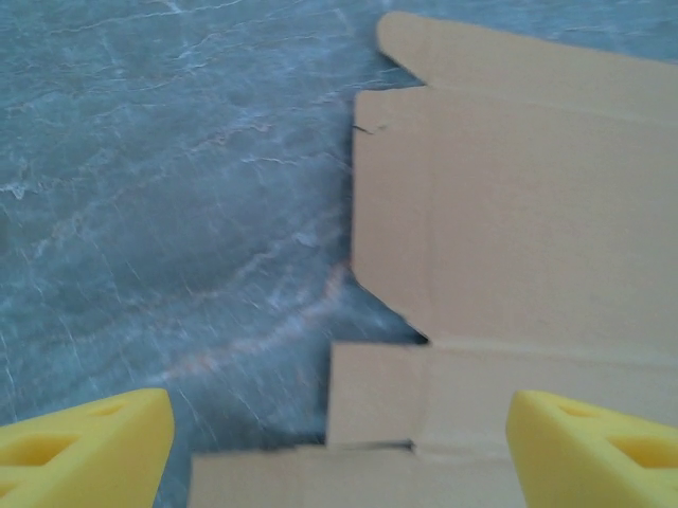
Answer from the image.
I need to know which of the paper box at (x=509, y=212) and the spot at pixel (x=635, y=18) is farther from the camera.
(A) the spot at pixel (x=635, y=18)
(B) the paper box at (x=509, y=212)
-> (A) the spot at pixel (x=635, y=18)
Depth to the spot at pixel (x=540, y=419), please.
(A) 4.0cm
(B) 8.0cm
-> (B) 8.0cm
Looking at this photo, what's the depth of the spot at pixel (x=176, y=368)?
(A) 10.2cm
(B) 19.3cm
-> (B) 19.3cm
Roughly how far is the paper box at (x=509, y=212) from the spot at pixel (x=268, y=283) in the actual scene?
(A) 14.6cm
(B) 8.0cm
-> (A) 14.6cm
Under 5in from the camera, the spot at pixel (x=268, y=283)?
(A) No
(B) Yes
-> (A) No
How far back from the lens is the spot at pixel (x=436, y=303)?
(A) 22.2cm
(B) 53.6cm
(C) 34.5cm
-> (A) 22.2cm
